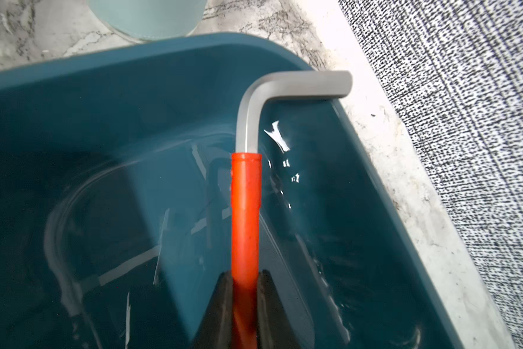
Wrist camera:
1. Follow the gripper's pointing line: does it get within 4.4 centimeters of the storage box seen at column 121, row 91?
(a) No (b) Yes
a
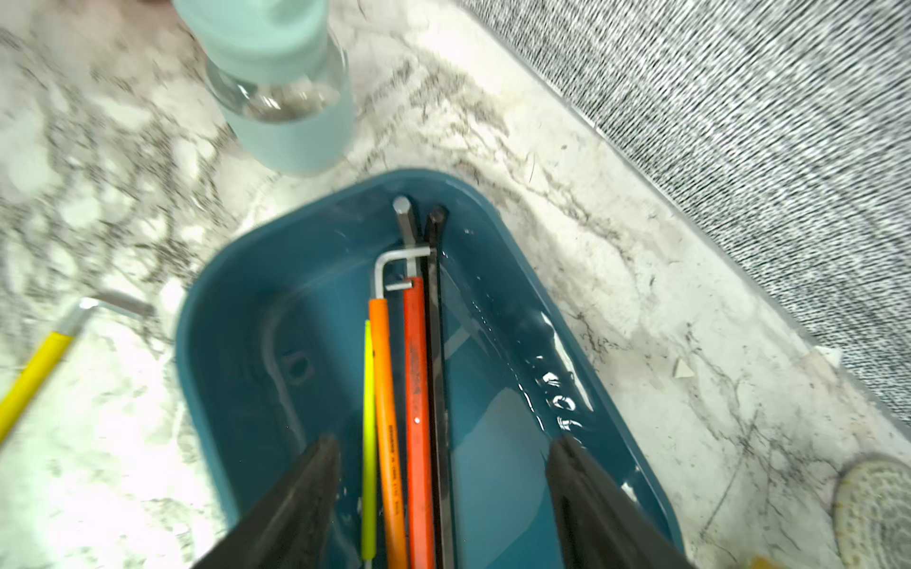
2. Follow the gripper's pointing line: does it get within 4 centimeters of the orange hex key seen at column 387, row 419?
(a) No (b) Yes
a
